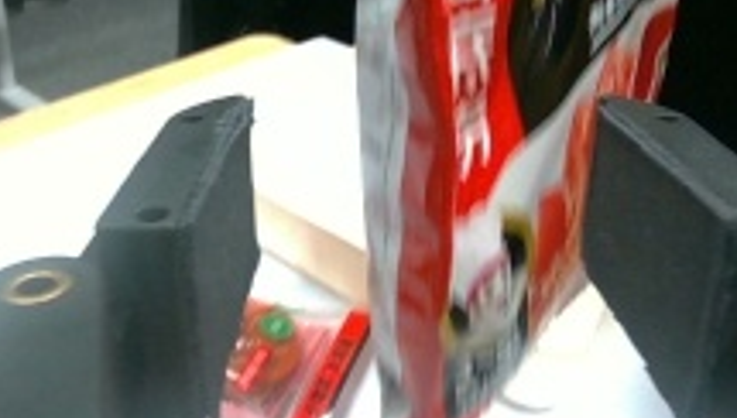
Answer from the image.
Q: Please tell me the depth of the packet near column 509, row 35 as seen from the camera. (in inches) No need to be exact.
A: 6
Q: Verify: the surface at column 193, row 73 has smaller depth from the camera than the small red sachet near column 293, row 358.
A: no
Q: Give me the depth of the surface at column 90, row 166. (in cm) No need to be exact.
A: 51
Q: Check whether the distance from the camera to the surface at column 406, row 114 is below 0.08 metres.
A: no
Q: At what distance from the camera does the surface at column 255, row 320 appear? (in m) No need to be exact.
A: 0.37
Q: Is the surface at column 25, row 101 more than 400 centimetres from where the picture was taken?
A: no
